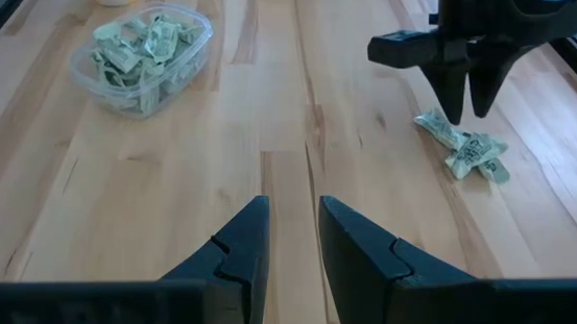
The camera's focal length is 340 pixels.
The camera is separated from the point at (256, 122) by 0.34 m.
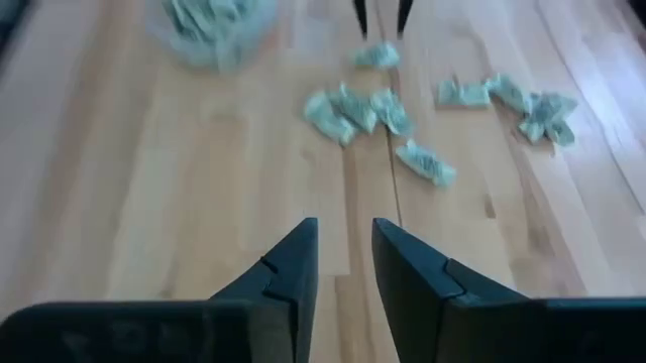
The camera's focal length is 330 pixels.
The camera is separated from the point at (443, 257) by 0.08 m.
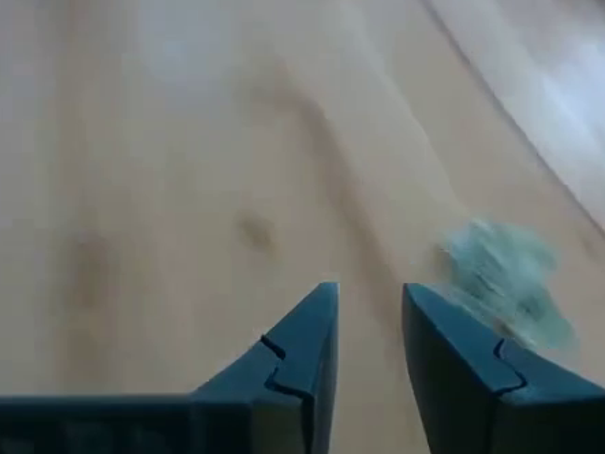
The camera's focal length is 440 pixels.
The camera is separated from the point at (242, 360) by 0.07 m.
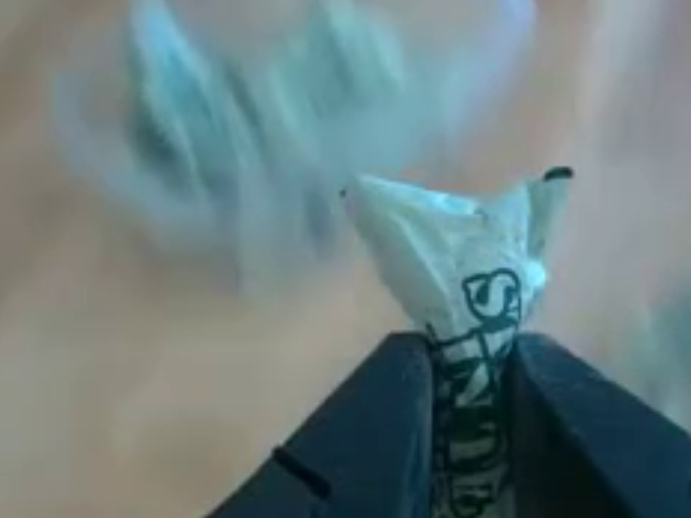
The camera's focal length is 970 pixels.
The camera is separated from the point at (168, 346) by 0.27 m.
